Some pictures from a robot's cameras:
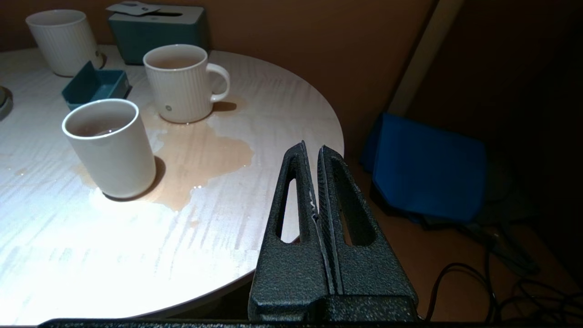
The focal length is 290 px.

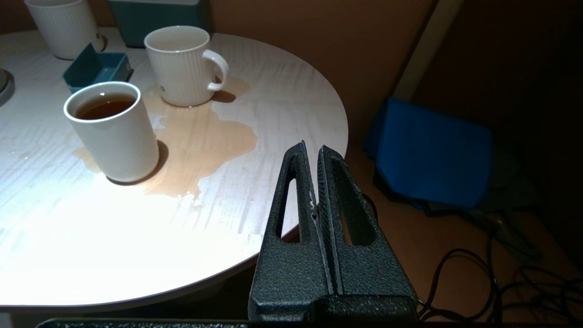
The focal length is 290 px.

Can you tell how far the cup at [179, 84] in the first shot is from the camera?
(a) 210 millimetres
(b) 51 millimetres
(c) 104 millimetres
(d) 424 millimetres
(d)
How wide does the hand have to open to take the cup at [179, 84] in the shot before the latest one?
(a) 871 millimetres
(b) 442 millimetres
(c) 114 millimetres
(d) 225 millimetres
(c)
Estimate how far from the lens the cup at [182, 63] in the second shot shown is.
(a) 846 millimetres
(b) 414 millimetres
(b)
